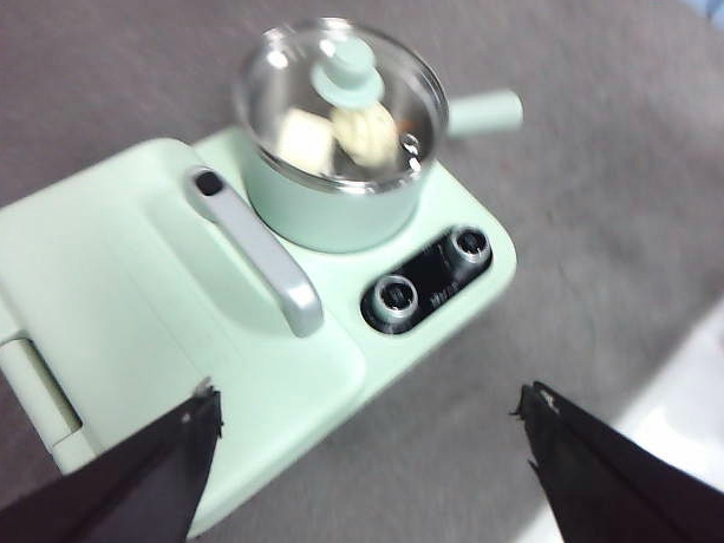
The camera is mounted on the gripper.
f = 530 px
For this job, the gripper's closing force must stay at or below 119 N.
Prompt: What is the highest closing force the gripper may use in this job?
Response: The gripper may use at most 119 N of closing force.

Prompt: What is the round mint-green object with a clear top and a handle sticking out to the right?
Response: It is a small cooking pot with a see-through lid.

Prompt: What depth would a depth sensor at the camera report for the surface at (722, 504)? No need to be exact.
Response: 3 inches

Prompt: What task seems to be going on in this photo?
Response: Cooking or heating buns

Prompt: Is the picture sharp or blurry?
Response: The picture is somewhat blurry, as if the camera was moving.

